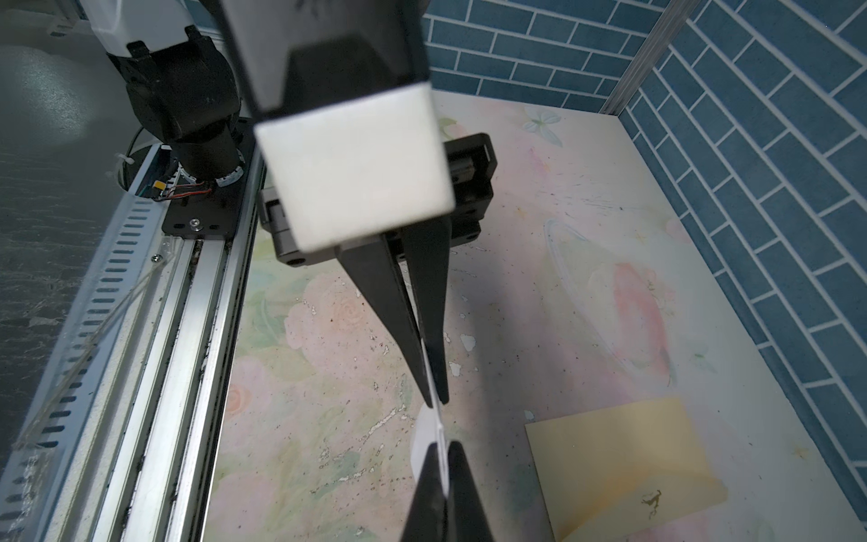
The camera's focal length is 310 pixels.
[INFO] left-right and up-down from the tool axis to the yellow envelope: 20.3 centimetres right / 23.0 centimetres down.
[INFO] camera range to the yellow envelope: 34.2 centimetres.
